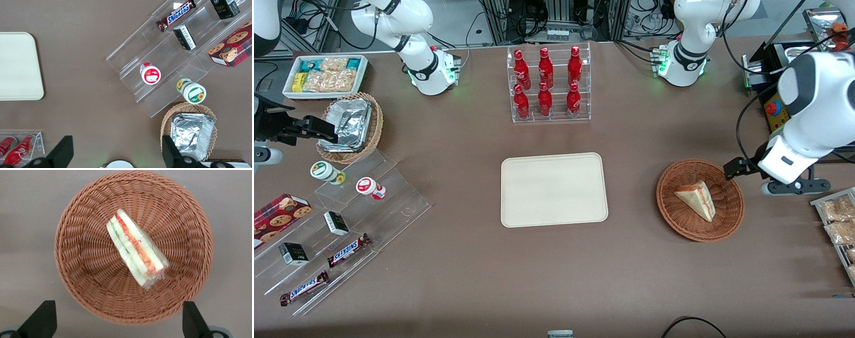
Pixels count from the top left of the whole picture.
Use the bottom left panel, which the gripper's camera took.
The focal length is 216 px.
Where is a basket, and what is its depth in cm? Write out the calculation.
Location: (86, 283)
Edge pixels: (72, 296), (194, 198)
Apparent size = sqrt((194 - 72)^2 + (296 - 198)^2) = 156 px
True size: about 29.3 cm
Depth = focal length * true size / apparent size = 216 * 29.3 / 156 = 40.6 cm
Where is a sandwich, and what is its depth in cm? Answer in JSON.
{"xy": [137, 246], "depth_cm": 35.2}
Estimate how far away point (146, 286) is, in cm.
32.9
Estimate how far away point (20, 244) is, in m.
0.454
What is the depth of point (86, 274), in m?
0.448
